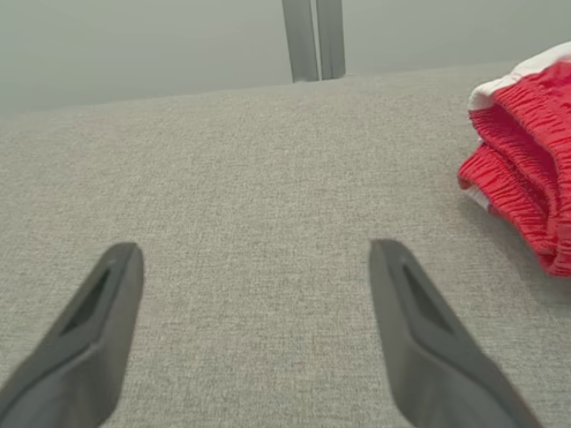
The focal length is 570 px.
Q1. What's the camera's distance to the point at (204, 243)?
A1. 30.6 centimeters

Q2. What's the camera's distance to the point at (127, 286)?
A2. 9.4 centimeters

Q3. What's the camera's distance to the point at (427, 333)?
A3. 8.8 centimeters

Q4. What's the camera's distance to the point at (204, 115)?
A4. 44.8 centimeters

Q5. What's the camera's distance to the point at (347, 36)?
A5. 75.8 centimeters

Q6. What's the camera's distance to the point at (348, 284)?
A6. 27.2 centimeters

